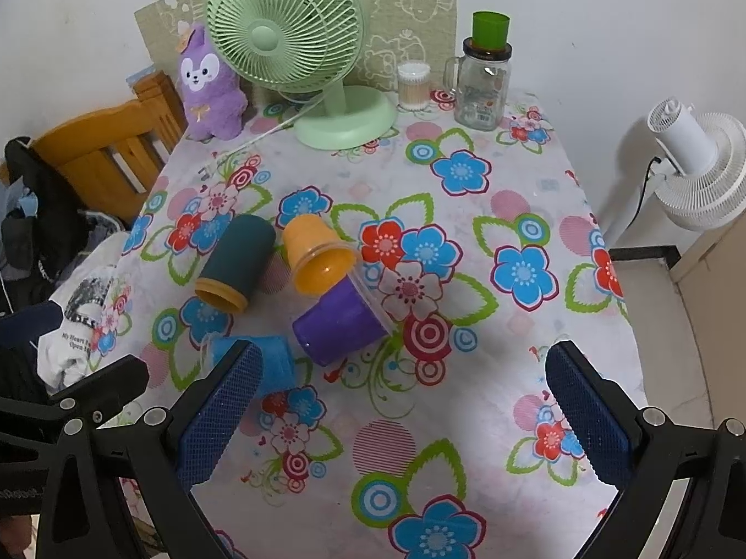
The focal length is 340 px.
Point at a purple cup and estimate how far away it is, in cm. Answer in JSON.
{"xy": [344, 321], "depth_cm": 28.2}
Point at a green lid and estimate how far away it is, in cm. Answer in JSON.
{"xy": [491, 26], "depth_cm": 37.6}
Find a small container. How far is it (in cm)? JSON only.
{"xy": [414, 75], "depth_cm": 49.6}
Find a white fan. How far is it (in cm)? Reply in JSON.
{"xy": [692, 204], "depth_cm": 48.8}
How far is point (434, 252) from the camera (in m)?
0.388
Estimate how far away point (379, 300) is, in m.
0.356
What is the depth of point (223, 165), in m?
0.497
